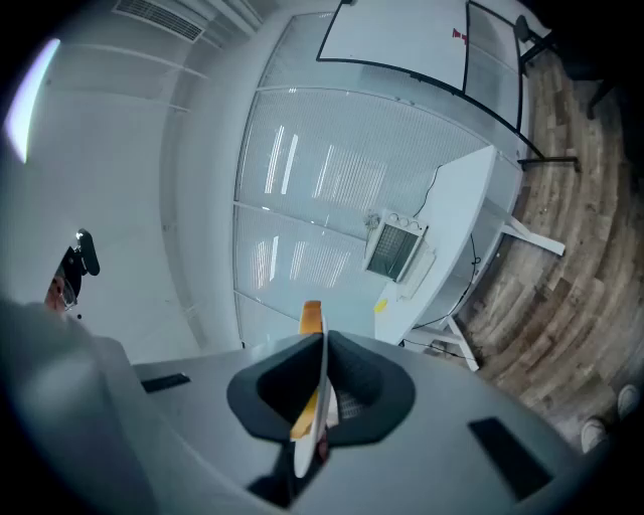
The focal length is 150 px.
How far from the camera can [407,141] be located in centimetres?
84.4

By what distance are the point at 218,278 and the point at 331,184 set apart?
1.865m

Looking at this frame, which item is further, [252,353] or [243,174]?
[243,174]

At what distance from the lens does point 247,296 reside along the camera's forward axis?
70.83 inches

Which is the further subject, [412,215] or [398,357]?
[412,215]

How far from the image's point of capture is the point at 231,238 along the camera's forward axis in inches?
59.82

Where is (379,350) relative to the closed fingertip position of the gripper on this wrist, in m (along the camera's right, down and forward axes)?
(0.037, -0.002, -0.034)

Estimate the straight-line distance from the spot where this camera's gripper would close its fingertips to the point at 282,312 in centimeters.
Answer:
178.9

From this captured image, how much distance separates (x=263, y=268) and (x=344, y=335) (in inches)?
63.60

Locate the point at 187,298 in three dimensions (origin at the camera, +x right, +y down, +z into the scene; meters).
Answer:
(-2.475, 0.748, 2.147)

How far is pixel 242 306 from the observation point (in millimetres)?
1909

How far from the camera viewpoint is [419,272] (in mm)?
683

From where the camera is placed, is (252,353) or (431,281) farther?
(431,281)

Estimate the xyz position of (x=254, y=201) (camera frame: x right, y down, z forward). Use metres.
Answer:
(-0.668, -0.525, 1.319)

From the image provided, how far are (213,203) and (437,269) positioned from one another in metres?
2.033

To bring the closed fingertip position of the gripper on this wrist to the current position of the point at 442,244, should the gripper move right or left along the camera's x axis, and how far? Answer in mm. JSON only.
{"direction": "right", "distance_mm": 541}

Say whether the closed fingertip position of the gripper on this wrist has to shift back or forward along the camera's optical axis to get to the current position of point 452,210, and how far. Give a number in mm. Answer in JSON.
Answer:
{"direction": "forward", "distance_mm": 473}

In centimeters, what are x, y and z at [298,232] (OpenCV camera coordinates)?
(-22.9, -21.1, 130.6)

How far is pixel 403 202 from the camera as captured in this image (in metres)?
1.006

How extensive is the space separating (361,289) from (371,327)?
1.572ft

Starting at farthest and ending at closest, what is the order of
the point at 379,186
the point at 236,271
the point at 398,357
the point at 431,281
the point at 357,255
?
the point at 236,271, the point at 357,255, the point at 379,186, the point at 431,281, the point at 398,357

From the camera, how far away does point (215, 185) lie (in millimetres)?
1344

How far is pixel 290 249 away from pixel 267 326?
4.059 ft

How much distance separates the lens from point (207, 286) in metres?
1.976

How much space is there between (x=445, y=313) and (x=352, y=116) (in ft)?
5.841

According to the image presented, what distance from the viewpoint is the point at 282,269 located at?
4.882 feet

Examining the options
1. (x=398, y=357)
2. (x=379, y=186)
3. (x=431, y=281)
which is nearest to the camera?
(x=398, y=357)
